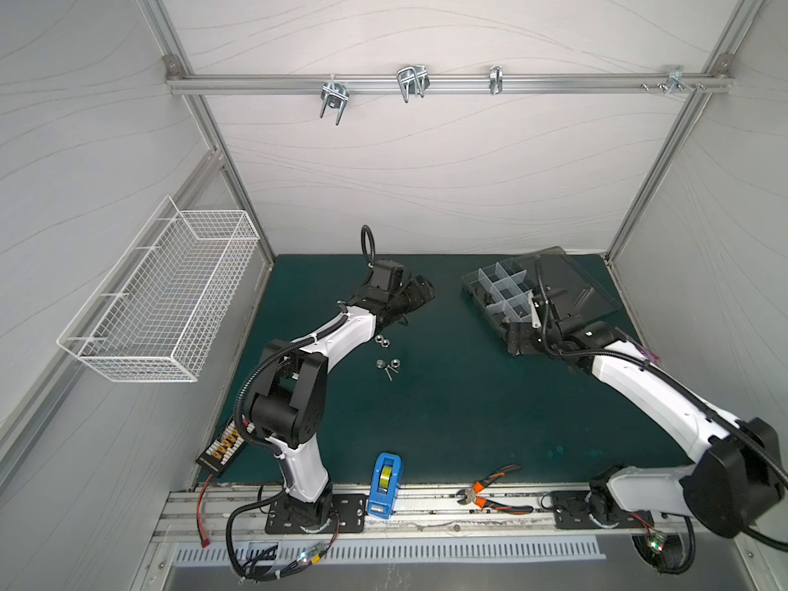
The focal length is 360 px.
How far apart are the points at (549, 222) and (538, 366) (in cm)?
49.3
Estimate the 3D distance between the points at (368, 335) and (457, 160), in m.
0.592
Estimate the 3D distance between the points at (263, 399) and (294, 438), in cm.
7.2
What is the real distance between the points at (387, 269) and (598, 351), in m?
0.419
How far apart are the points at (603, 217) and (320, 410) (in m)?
1.051
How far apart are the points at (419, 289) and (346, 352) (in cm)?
29.7
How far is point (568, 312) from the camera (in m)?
0.644
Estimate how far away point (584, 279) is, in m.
1.193
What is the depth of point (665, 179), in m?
1.023
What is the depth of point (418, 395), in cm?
90.5
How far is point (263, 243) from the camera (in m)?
1.196
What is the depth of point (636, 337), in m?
1.048
